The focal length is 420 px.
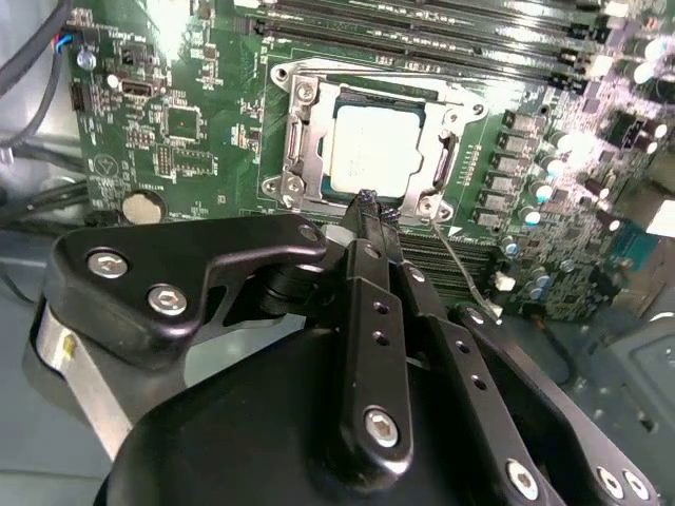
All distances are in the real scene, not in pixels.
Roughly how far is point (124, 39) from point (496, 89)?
0.555 ft

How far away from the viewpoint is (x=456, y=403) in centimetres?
7.7

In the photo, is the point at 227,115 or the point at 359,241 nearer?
the point at 359,241

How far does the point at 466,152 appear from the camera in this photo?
0.686 feet

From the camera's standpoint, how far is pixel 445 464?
0.229 feet

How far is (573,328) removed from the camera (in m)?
0.263

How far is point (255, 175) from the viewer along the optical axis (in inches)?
8.50

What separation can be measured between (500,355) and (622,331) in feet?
0.576

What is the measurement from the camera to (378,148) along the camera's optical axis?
0.653 ft

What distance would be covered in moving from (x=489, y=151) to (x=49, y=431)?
226mm

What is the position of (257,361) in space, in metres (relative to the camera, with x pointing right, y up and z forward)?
(-0.014, -0.019, 0.073)

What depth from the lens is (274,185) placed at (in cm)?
21.9

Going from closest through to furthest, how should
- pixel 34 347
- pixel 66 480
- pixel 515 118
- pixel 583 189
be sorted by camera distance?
pixel 34 347 → pixel 66 480 → pixel 515 118 → pixel 583 189

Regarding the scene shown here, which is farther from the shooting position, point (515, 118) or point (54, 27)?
point (515, 118)

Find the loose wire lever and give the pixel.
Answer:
[461, 266]

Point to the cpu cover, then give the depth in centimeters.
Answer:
[297, 143], 20.1 centimeters

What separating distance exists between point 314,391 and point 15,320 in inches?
7.77

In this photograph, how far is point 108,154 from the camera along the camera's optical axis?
21.0cm

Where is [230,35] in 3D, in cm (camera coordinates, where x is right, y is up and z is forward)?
(-4.6, 9.5, 18.2)
